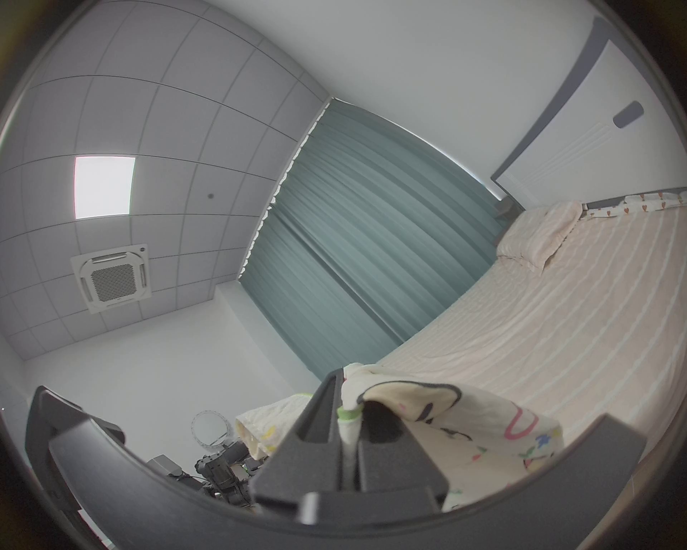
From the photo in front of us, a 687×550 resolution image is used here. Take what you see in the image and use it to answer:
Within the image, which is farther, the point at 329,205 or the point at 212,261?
the point at 212,261

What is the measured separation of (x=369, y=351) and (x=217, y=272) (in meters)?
2.638

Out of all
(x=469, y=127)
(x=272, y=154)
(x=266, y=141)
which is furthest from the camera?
(x=272, y=154)

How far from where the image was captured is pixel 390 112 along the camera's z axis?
53.33 inches

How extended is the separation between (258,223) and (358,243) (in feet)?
5.500

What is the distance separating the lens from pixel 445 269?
5.474 feet

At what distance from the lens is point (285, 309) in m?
2.786

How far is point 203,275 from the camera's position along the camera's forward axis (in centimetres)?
245.9

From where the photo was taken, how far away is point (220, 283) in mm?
2924

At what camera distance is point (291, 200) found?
2.337 metres

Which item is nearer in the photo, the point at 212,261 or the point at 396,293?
the point at 396,293

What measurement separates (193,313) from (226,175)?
2328 mm

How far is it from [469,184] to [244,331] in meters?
3.468

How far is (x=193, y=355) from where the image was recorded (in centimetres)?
213.5

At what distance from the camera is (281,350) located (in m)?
2.745

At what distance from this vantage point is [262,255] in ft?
9.172

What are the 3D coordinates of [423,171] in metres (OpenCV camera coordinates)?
(0.787, -1.009, 1.575)

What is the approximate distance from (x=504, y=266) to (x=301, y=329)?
8.475ft

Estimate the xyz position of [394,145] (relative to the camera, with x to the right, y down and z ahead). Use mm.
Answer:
(528, -1337, 1628)

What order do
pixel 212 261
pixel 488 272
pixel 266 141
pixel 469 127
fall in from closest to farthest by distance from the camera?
1. pixel 469 127
2. pixel 488 272
3. pixel 266 141
4. pixel 212 261

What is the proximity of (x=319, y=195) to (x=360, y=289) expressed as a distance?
4.062ft

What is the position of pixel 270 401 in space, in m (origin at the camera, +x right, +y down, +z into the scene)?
(-1.080, 1.870, 2.322)

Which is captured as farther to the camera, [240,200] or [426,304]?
[240,200]
